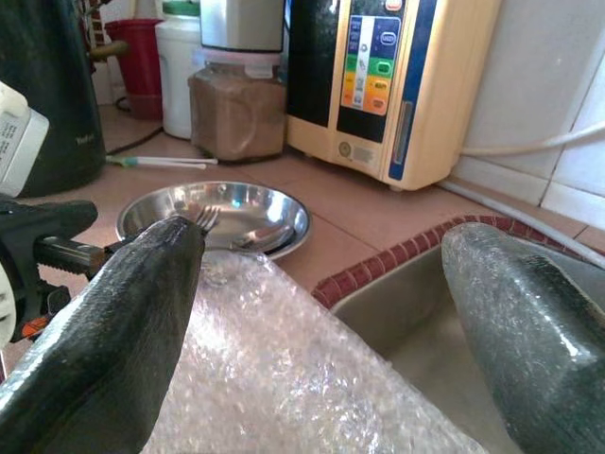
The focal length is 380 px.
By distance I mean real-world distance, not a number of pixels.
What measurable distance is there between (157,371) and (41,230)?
6.23 inches

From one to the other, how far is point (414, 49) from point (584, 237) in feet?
0.941

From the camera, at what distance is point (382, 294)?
14.22 inches

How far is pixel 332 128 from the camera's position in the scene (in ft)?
1.660

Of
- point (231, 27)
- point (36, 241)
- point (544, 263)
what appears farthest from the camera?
point (231, 27)

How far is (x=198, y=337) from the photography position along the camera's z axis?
0.208m

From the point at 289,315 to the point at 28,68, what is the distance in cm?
36.6

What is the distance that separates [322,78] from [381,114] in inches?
4.10

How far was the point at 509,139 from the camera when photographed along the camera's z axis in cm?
50.6

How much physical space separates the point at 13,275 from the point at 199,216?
0.686 feet

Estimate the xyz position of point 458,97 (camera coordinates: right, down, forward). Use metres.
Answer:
(0.185, -0.145, 0.445)

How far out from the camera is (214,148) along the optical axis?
536 mm

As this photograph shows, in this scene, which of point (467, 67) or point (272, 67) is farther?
point (272, 67)

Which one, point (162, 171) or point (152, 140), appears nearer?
point (162, 171)

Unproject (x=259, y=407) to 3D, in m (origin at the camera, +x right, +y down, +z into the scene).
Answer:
(-0.019, 0.085, 0.174)

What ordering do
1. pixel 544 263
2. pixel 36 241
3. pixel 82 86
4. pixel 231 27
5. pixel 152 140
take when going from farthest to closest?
pixel 152 140
pixel 231 27
pixel 82 86
pixel 36 241
pixel 544 263

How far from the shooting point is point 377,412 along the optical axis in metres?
0.164

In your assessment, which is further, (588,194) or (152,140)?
(152,140)

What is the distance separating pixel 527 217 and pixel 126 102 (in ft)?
2.517

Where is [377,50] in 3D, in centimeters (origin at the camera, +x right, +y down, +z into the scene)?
(8.6, -19.3, 42.9)

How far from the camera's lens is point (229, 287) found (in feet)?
0.768

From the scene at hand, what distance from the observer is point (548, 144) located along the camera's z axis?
469mm

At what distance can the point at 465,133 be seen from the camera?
54.1 centimetres
